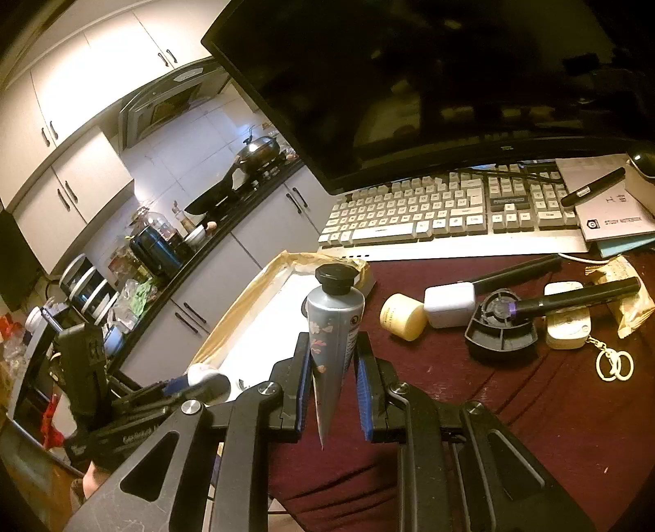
[request] Where along the depth axis is the yellow jar near (403, 316), counting from the camera, in centimetres? Leave out the unit.
[reply] 20.9
[request] Depth reading at the grey hand-cream tube near (333, 327), in centimetres? Leave out the unit.
[reply] 9.2
[request] Estimate how far the grey hand-cream tube near (333, 327) lies from the tray near (262, 286) in the physical scene. Answer in centimetres. Leave out the unit.
[reply] 31.8
[request] Along the viewing direction, how far away is the spot at (362, 163), in centimetres? Leave out the unit.
[reply] 38.6
[request] For this image, is the tray near (262, 286) less than 80 cm away from the camera?
[reply] Yes.
